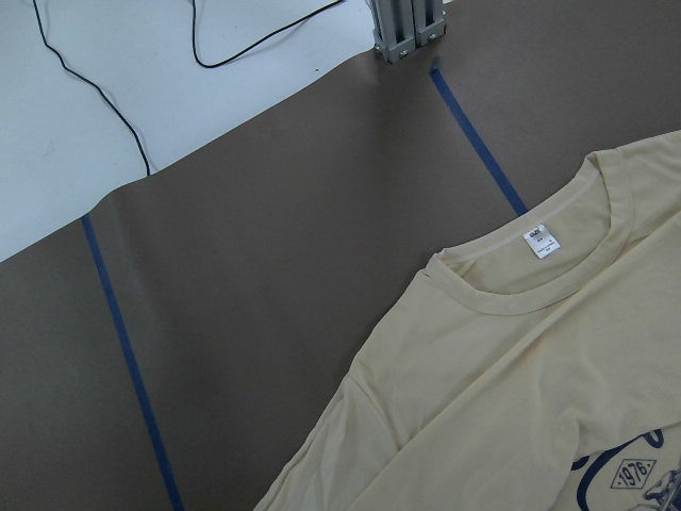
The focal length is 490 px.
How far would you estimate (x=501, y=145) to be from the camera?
47.0 centimetres

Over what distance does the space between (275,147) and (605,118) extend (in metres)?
0.325

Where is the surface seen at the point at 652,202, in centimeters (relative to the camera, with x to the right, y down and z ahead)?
(27.1, -4.4, 42.5)

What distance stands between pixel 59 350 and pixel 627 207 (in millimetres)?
572

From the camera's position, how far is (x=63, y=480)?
18.72 inches

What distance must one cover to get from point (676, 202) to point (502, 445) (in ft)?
0.836

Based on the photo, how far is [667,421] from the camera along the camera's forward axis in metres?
0.379

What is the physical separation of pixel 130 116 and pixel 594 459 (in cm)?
70.8

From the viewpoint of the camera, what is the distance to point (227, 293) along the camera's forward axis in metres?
0.493

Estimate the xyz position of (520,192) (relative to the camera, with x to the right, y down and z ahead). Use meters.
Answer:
(0.167, -0.057, 0.454)

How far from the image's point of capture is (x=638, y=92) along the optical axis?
45.4 cm

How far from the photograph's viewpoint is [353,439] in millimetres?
428

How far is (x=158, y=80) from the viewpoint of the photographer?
2.389 ft

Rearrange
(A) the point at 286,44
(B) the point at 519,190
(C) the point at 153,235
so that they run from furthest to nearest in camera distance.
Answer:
(A) the point at 286,44, (C) the point at 153,235, (B) the point at 519,190

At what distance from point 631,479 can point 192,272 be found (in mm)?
428

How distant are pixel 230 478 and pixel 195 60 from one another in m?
0.574

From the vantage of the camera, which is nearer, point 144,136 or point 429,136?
point 429,136

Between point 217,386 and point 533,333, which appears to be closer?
point 533,333

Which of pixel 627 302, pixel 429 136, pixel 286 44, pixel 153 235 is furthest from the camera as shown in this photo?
pixel 286 44

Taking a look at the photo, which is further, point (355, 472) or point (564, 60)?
point (564, 60)

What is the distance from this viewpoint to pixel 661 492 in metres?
0.367

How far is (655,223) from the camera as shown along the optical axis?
42.0 centimetres

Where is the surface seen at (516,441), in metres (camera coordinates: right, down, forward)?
(0.143, 0.153, 0.399)
